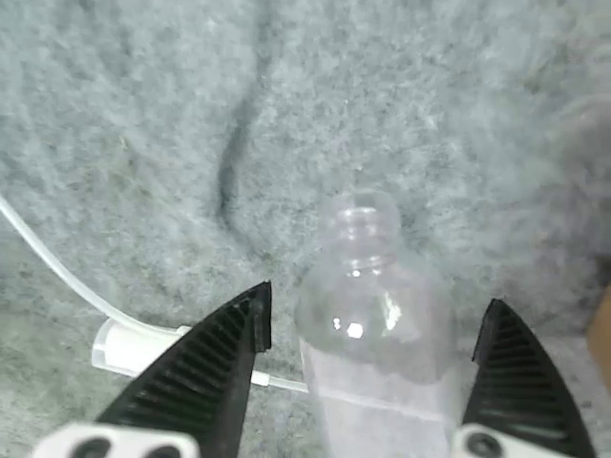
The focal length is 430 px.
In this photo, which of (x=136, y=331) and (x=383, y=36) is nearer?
(x=383, y=36)

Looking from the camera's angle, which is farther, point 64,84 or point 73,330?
point 73,330

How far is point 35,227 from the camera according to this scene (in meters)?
0.157

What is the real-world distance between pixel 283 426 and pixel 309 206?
10.0 centimetres

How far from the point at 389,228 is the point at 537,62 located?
0.059m

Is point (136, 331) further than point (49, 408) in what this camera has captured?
No

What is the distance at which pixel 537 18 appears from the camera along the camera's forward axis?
105 millimetres

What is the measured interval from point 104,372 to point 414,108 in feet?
0.534

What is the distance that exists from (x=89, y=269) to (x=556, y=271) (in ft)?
0.524

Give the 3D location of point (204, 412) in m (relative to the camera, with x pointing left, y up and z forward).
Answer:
(0.022, -0.036, 0.086)

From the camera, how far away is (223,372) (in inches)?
3.81

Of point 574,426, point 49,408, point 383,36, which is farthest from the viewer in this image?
point 49,408

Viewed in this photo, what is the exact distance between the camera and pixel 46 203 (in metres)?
0.152

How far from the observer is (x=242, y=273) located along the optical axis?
150 mm

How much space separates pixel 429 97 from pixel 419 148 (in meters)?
0.014

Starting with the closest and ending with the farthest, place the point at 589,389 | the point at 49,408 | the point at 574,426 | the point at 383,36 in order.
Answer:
1. the point at 574,426
2. the point at 383,36
3. the point at 589,389
4. the point at 49,408

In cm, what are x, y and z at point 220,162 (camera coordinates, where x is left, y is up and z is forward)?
(3.0, 2.1, 13.4)

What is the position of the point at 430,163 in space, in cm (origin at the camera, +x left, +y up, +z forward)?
(-3.3, 1.9, 12.4)

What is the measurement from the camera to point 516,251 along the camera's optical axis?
13.1cm

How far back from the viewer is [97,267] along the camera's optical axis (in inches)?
6.27

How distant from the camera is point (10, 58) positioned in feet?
0.431

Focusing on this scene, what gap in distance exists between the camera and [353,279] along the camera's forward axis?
14.1cm
